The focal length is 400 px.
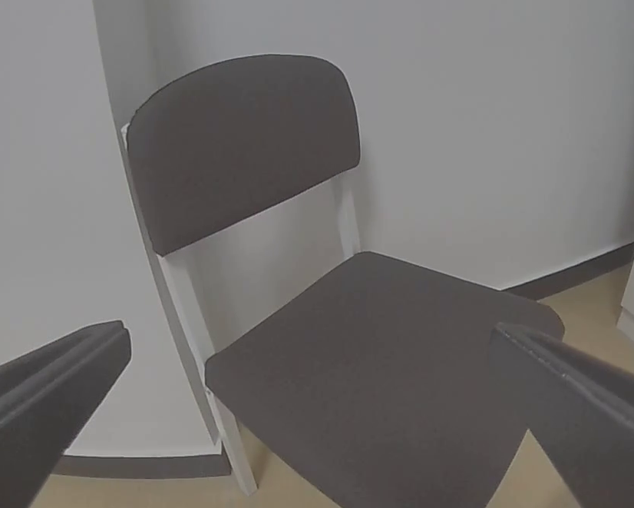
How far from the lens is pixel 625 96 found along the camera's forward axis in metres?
0.860

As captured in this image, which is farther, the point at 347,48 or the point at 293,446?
the point at 347,48

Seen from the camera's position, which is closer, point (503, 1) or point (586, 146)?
point (503, 1)

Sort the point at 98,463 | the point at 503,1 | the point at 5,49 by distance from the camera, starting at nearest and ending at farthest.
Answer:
1. the point at 5,49
2. the point at 503,1
3. the point at 98,463

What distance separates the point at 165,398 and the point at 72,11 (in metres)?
0.624

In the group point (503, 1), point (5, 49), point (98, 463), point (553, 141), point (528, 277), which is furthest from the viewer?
point (528, 277)

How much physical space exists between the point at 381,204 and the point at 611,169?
28.40 inches

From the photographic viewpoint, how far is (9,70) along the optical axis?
1.194ft

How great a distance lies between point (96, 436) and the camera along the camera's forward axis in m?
0.735

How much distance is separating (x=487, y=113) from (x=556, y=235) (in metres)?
0.475

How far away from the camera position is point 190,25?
609 millimetres

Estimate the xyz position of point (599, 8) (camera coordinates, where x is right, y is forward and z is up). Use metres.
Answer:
(0.712, 0.713, 0.546)

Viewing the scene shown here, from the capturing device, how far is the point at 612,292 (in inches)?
44.41

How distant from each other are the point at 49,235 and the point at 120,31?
0.987 ft

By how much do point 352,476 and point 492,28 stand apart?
2.709 feet

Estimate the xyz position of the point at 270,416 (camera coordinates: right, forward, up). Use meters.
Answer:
(-0.052, 0.465, -0.191)

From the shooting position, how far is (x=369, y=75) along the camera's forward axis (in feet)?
2.362

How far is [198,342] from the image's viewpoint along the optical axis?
53.7cm

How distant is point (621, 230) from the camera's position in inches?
44.07

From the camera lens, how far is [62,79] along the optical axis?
0.383 metres

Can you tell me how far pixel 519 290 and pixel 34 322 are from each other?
3.843 ft

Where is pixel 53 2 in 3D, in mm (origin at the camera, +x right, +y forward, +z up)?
(-307, 332, 265)

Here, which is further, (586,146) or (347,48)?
(586,146)
